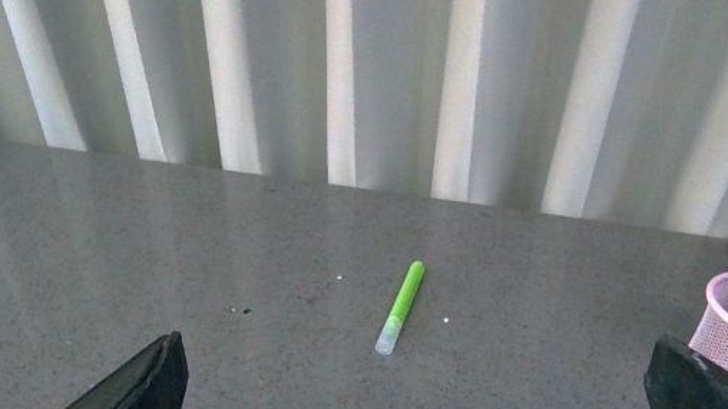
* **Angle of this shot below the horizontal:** 28°
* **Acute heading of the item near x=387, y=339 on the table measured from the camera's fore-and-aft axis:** 18°
